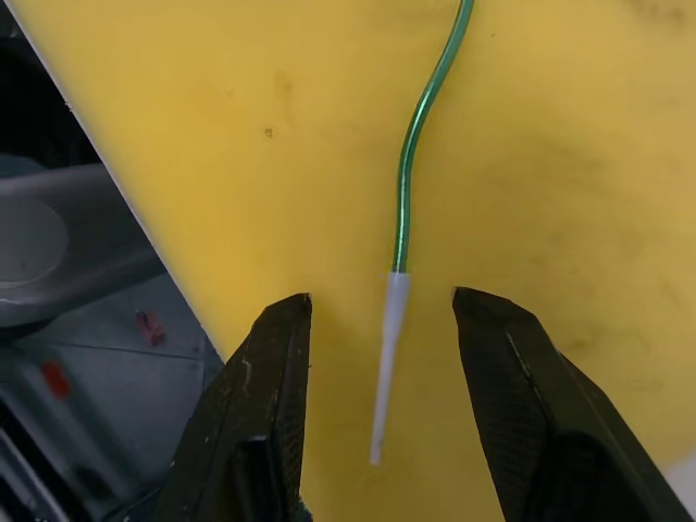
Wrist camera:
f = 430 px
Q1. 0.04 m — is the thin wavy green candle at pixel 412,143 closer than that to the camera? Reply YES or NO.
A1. NO

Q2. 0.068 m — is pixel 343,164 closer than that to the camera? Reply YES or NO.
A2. NO

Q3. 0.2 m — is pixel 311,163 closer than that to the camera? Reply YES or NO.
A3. YES

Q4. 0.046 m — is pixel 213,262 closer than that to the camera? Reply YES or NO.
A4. NO

